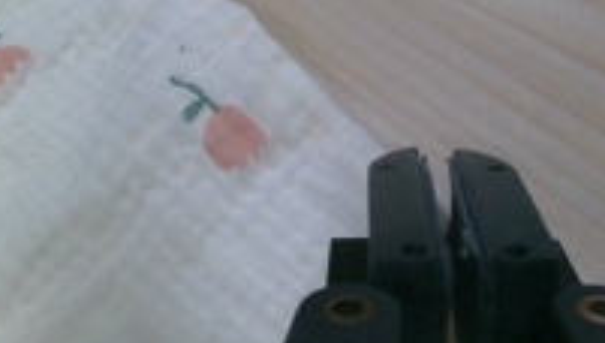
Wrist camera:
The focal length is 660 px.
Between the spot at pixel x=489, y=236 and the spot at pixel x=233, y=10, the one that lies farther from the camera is the spot at pixel x=233, y=10.
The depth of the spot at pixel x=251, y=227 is 14.4 cm.
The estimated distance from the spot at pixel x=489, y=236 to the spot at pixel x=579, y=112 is 7.3 cm.
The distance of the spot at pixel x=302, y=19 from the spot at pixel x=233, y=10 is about 1.9 cm.
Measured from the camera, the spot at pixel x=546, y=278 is 7.4 cm away.
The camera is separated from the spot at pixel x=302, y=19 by 17.1 cm.
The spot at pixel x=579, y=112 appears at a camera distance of 13.8 cm.
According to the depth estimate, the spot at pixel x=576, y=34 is 14.8 cm from the camera.
